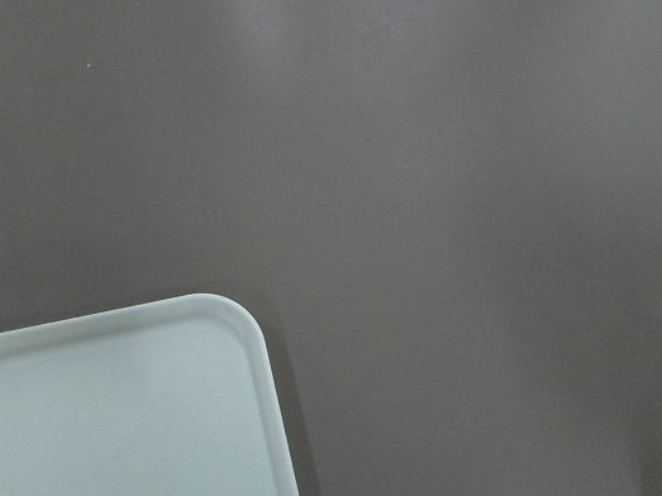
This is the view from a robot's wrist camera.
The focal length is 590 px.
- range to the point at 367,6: 40.2cm.
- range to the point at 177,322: 32.3cm.
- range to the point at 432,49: 40.2cm.
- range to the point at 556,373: 35.4cm.
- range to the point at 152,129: 35.3cm.
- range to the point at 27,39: 35.5cm.
